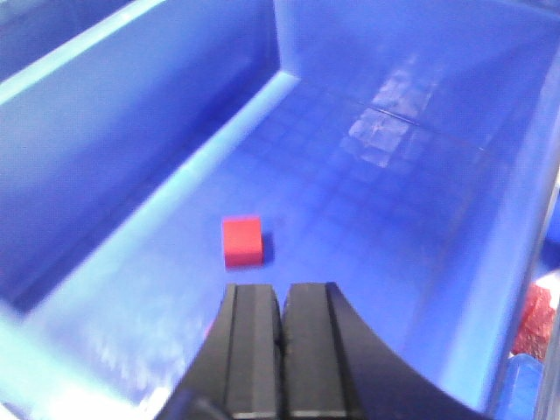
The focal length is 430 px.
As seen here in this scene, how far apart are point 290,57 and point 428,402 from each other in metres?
0.568

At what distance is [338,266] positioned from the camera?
1.366ft

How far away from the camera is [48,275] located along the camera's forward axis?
15.83 inches

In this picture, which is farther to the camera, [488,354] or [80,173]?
[80,173]

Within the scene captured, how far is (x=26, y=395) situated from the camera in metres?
0.205

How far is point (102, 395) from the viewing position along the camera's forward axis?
0.206 m

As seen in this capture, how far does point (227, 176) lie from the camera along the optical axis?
1.602 feet

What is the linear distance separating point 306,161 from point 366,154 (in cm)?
7.2

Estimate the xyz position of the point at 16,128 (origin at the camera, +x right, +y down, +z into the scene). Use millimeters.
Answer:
(-195, -50, 323)

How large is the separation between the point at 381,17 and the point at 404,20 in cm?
2.7

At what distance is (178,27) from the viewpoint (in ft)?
1.398

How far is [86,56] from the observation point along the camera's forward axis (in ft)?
1.144

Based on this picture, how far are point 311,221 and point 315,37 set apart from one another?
250mm

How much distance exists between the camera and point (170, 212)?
0.454m

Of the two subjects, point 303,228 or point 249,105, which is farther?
point 249,105

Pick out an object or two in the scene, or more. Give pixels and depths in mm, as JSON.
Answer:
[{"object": "blue crate", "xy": [376, 227], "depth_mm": 447}, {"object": "red cube", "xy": [241, 241], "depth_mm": 397}]

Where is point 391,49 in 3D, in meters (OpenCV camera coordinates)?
(0.130, -0.170, 0.507)
